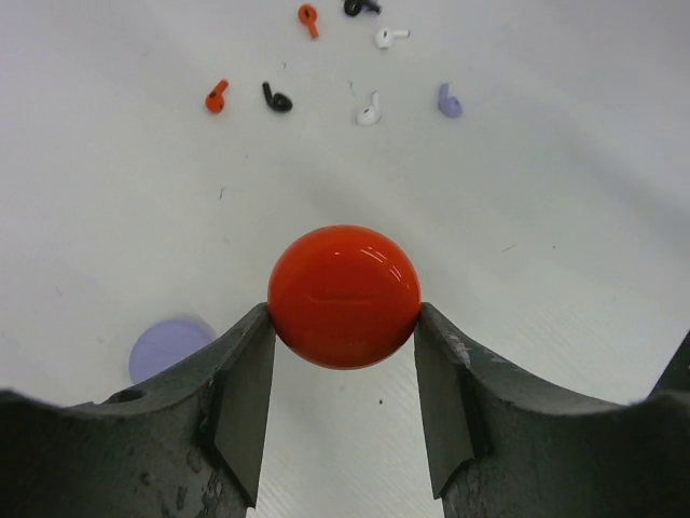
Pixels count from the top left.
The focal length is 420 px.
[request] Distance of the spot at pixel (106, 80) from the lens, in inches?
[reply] ~12.9 in
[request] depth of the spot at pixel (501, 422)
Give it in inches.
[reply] ~2.6 in
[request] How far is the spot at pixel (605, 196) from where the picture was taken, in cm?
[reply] ~32.2 cm
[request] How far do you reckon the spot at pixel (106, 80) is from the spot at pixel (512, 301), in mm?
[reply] ~350 mm
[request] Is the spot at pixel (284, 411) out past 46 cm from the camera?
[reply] nope
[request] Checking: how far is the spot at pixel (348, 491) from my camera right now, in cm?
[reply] ~24.3 cm
